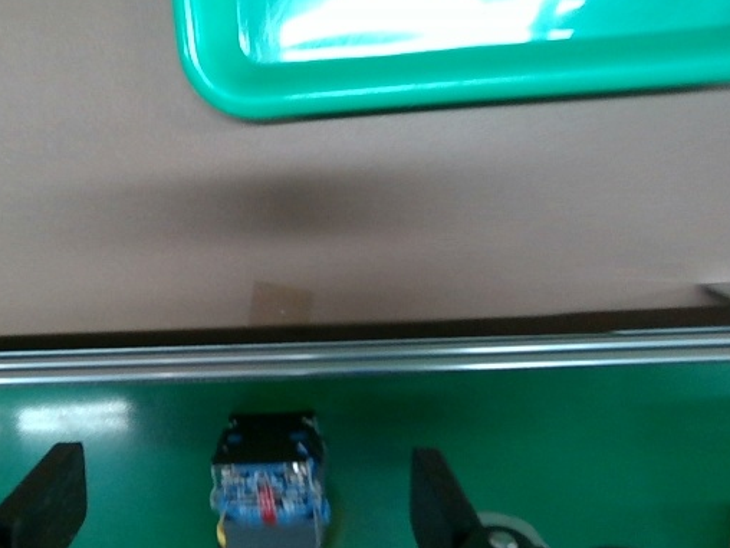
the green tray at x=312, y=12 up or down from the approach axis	up
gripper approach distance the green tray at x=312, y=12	83 millimetres
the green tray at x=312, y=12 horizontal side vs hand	right
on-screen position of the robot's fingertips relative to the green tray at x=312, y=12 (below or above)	below
